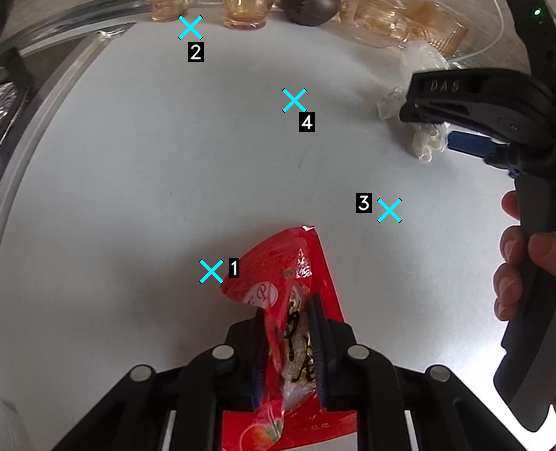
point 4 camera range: 19.1 cm.
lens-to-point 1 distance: 13.0 cm.
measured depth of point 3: 16.3 cm.
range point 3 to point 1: 11.5 cm.
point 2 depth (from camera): 22.9 cm.
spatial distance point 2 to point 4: 17.4 cm.
